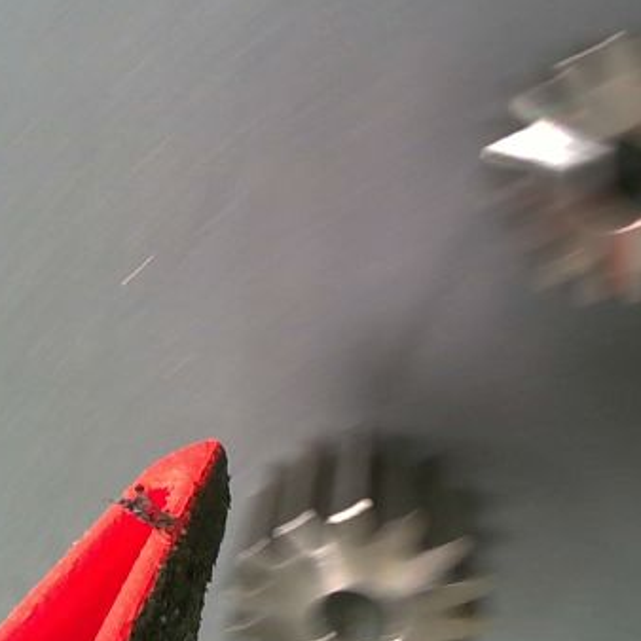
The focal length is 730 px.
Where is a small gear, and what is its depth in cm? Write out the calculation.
Location: (357, 605)
Edges: (246, 539), (482, 618)
Apparent span = sqrt((482 - 246)^2 + (618 - 539)^2) = 249 px
Physical span: about 5.3 cm
Depth = focal length * physical span / apparent span = 730 * 5.3 / 249 = 15.5 cm
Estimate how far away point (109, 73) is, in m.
0.13
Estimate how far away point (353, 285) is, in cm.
15.1
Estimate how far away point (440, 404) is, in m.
0.16
